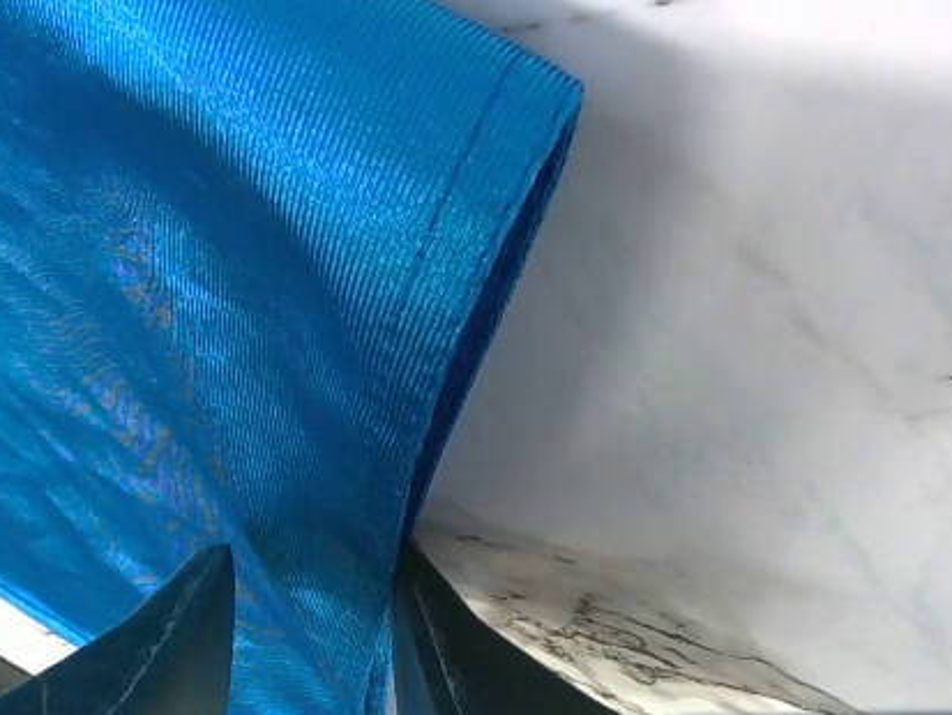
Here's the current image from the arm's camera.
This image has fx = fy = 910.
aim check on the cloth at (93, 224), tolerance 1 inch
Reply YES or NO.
NO
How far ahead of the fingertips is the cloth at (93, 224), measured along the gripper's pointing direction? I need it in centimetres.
2.4
